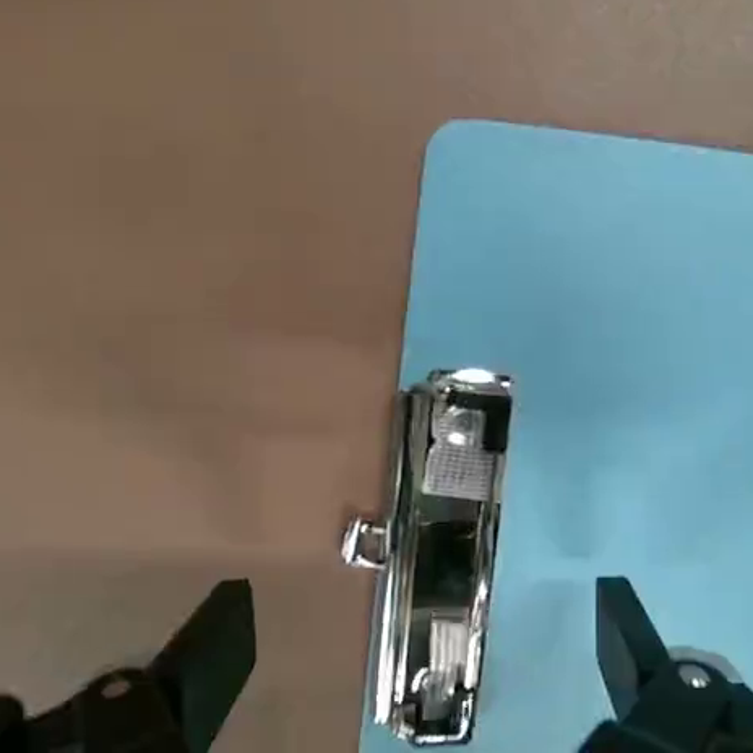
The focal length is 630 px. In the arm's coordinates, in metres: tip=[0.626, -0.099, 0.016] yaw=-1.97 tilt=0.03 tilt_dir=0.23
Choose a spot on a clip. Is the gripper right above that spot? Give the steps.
Clip: pixel (447, 549)
Spot straight below the gripper: (430, 586)
Gap right in the picture ≈ 0.005 m
Gap up in the picture ≈ 0.010 m
Picture right, in the arm's axes = (cos(yaw), sin(yaw)) = (cos(-1.97), sin(-1.97)) = (-0.389, -0.921)
Picture up, in the arm's axes = (-sin(yaw), cos(yaw)) = (0.921, -0.389)
Move = gap right · picture right + gap up · picture up = 0.005 · (-0.389, -0.921) + 0.010 · (0.921, -0.389) = (0.007, -0.008) m
New position = tip + move = (0.626, -0.099) + (0.007, -0.008) = (0.633, -0.107) m
Distance to move = √(0.007² + (-0.008)²) = 0.011 m
Lined up (within 0.02 m)? 0.011 < 0.02, so yes
